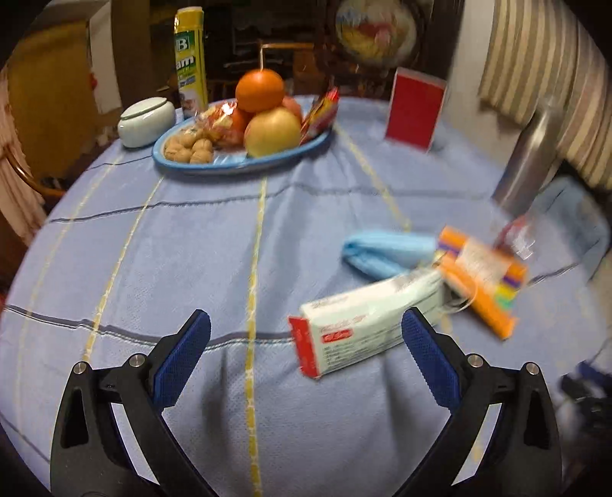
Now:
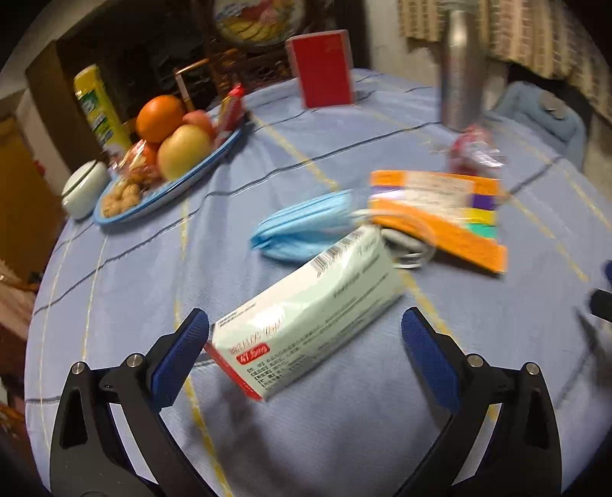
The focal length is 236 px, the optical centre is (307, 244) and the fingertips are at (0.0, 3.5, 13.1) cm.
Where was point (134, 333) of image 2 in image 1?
[183, 287]
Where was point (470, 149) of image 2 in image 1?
[516, 238]
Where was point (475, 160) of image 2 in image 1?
[516, 247]
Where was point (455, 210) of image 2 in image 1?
[490, 281]
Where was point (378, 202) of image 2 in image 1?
[444, 252]
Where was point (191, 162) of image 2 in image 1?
[279, 146]
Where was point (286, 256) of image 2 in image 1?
[368, 268]
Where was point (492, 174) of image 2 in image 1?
[524, 262]
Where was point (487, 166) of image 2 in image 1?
[522, 254]
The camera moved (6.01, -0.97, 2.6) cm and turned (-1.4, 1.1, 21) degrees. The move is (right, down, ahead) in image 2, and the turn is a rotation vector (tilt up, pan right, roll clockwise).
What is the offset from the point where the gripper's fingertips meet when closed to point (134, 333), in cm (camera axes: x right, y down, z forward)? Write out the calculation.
Same point in image 1: (183, 287)
Lens distortion: too large to triangulate
Estimated depth ≈ 15.1 cm
Right of the camera ≈ -14.7 cm
Down from the camera ≈ 7.5 cm
Offset = (right, down, depth) − fingertips = (-14.7, 7.5, 15.1) − (0.0, 3.5, 13.1) = (-14.7, 4.0, 2.0) cm
Between the fingers? no
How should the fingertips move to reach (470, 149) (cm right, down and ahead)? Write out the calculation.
Same point in image 1: (516, 238)
Lens distortion: too large to triangulate
Estimated depth ≈ 15.6 cm
Right of the camera ≈ 14.2 cm
Down from the camera ≈ -8.3 cm
Offset = (right, down, depth) − fingertips = (14.2, -8.3, 15.6) − (0.0, 3.5, 13.1) = (14.2, -11.8, 2.5) cm
Between the fingers? no
